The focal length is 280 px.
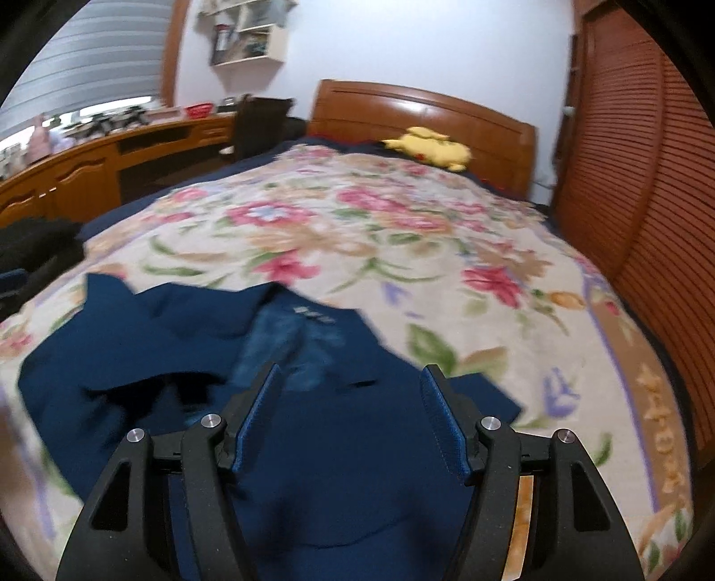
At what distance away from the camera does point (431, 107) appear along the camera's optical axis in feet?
4.48

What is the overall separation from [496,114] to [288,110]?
1.27m

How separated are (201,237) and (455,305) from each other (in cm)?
48.9

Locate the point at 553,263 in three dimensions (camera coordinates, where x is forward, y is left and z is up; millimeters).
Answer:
(545, -506, 81)

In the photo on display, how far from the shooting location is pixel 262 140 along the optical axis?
4.075 ft

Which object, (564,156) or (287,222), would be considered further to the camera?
(564,156)

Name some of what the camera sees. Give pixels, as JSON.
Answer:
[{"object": "coat", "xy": [349, 483]}]

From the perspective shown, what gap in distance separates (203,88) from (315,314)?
2232 millimetres

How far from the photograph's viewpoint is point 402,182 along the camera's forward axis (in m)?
1.16

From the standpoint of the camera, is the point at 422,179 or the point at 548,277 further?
the point at 422,179

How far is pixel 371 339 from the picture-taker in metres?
0.32

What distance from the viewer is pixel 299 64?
1.45 meters

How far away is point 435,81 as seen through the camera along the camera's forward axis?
130.8cm

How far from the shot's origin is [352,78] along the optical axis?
1.45m

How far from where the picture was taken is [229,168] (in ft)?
3.27

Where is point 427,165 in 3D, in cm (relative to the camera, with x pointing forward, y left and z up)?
(132.8, -42.4, 71.0)

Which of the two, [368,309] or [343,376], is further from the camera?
[368,309]

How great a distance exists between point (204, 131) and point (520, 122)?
196.5 cm
